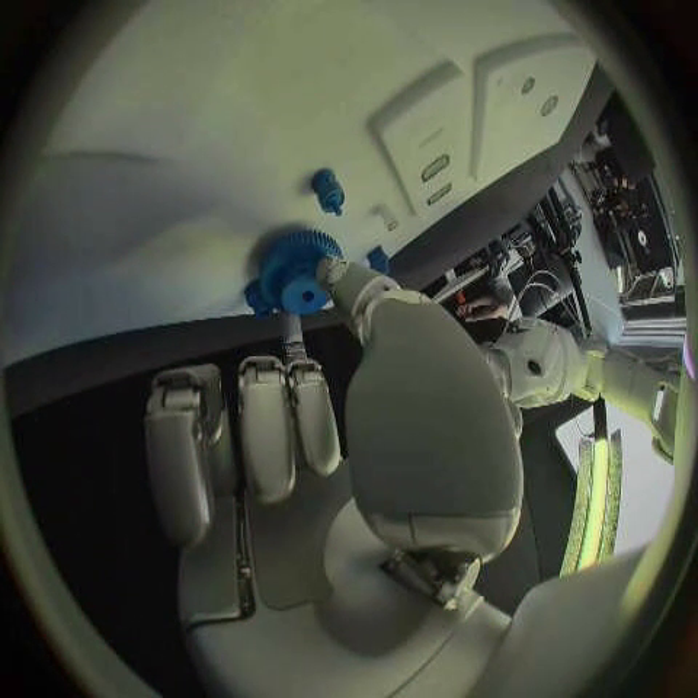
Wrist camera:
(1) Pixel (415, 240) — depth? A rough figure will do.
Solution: about 230mm
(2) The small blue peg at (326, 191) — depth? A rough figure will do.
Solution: about 86mm
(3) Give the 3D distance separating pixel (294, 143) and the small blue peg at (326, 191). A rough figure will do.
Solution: about 26mm
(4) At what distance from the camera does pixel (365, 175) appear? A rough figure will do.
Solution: about 100mm
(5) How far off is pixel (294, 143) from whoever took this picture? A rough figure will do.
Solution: about 65mm
